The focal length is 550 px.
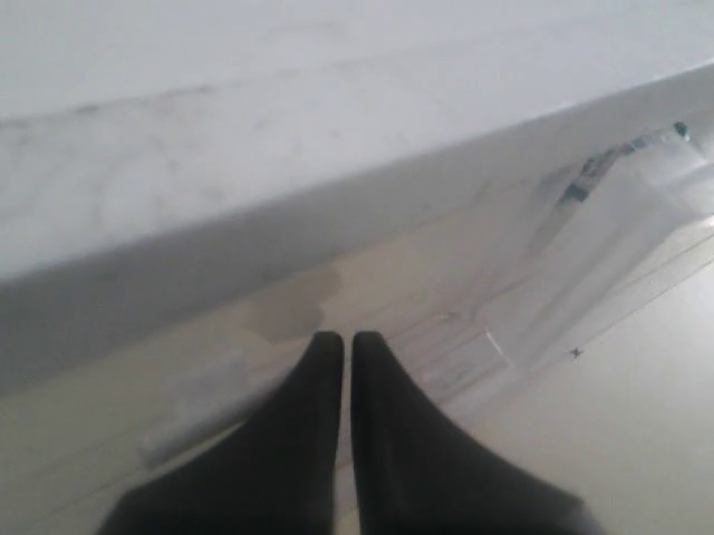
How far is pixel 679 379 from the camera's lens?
1.207 ft

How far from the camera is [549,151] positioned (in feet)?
0.298

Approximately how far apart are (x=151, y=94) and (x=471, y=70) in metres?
0.046

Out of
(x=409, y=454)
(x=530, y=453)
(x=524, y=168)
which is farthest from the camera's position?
(x=530, y=453)

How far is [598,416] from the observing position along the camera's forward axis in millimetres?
337

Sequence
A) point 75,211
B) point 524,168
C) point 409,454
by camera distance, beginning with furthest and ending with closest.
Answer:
point 524,168 > point 409,454 > point 75,211

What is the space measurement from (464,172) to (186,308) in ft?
0.137

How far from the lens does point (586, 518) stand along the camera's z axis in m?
0.053

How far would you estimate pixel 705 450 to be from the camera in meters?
0.337

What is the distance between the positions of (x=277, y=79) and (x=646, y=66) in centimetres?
6.9

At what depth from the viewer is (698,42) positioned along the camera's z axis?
0.359 ft

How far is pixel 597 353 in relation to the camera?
1.207ft

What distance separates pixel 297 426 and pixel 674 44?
0.324 ft

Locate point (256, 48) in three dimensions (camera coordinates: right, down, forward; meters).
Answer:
(-0.013, -0.026, 0.073)

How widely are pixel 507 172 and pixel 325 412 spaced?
0.047 meters

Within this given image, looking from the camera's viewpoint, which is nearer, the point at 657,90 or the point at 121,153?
the point at 121,153

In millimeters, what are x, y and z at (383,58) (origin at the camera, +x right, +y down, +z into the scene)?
(4, -26, 78)

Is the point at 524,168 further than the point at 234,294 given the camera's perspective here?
Yes

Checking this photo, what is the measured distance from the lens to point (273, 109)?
0.064m

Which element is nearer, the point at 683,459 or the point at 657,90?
the point at 657,90

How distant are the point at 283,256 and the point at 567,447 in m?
0.309

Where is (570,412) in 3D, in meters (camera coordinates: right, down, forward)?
(0.130, 0.103, 0.335)

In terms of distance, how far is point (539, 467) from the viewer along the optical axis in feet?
1.010
